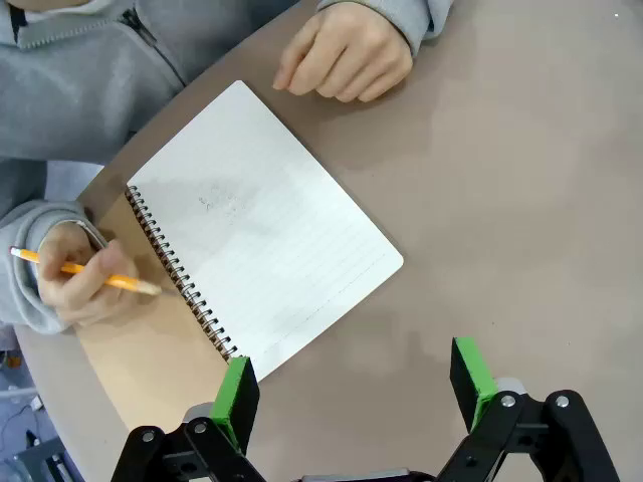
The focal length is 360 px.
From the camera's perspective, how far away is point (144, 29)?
260 mm

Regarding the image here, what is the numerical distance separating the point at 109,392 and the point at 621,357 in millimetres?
432

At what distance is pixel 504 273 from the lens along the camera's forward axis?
8.87 inches

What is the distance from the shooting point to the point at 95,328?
288 millimetres

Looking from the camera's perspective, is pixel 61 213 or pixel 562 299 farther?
pixel 61 213

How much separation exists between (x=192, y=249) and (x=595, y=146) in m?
0.331

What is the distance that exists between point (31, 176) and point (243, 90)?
10.12 inches

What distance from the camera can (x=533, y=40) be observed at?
0.240 meters

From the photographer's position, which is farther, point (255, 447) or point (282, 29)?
point (282, 29)

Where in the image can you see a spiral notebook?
(260, 231)

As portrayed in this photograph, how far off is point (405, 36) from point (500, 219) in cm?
14.4

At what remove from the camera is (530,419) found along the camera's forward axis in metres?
0.091

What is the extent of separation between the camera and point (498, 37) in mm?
247

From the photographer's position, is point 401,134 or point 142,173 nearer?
point 401,134

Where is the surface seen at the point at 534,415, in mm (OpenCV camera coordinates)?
(68, 54, 92)

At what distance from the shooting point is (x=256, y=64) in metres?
0.291

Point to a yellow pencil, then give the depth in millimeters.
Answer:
(123, 282), 229 millimeters

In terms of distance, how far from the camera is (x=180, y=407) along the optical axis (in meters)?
0.259

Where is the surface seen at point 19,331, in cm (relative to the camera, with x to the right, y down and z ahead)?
(-36.3, 10.5, 32.2)
